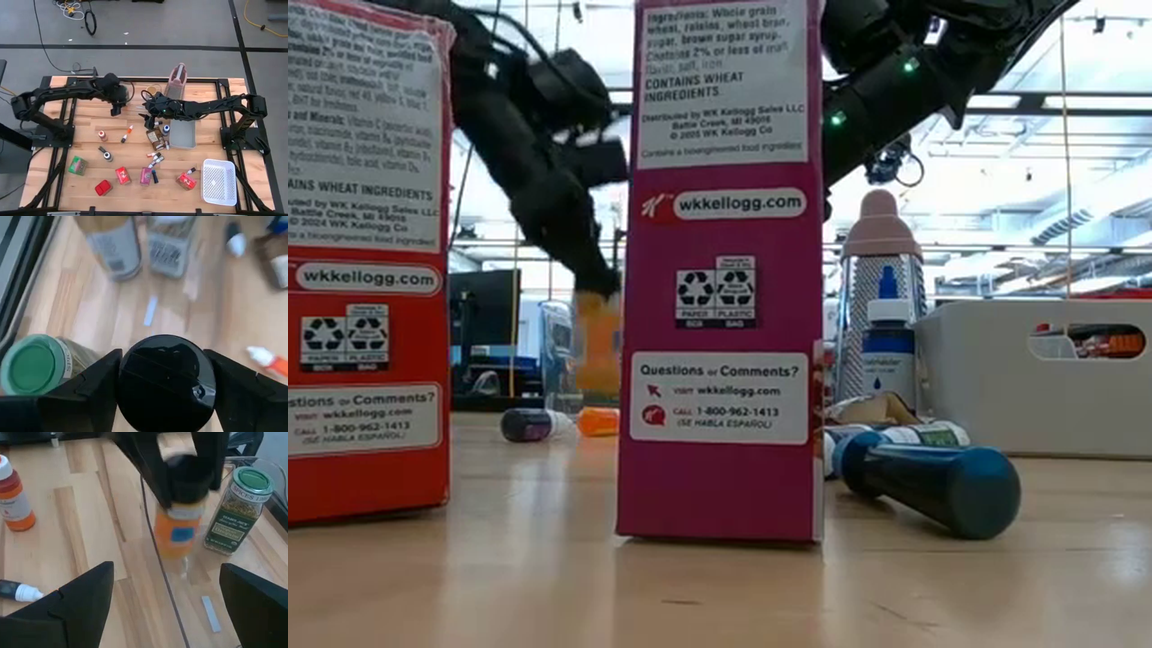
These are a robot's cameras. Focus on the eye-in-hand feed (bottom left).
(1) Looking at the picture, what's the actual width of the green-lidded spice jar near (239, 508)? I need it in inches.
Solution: About 1.7 in.
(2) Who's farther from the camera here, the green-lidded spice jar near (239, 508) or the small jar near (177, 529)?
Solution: The green-lidded spice jar is more distant.
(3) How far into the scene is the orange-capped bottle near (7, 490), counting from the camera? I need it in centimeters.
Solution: It's roughly 25.3 cm from the lens.
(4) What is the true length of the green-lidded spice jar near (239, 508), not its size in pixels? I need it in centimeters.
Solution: I make the green-lidded spice jar near (239, 508) about 11.2 cm.
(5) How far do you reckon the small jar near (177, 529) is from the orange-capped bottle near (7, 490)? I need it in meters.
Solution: I'd say 0.189 m.
